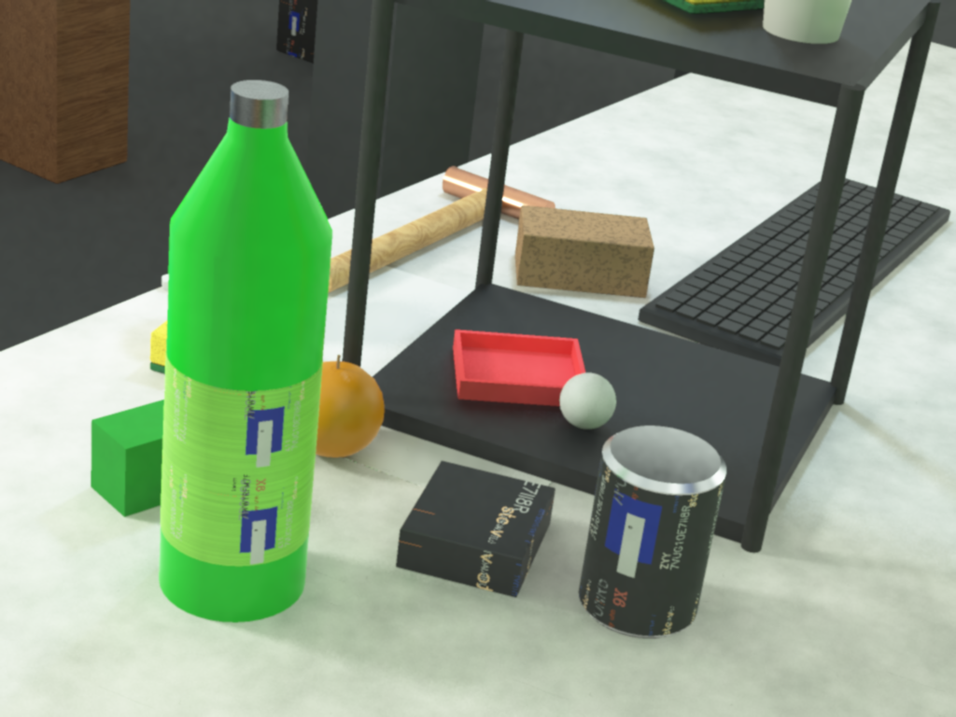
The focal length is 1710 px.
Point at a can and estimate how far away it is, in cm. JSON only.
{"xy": [651, 531], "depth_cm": 99.1}
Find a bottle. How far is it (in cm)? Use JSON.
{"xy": [243, 371], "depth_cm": 92.2}
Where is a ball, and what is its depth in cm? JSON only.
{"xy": [587, 400], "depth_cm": 119.5}
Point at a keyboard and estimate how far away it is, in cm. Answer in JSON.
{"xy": [767, 270], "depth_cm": 150.5}
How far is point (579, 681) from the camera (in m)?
0.99
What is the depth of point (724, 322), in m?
1.40
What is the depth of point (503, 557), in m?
1.04
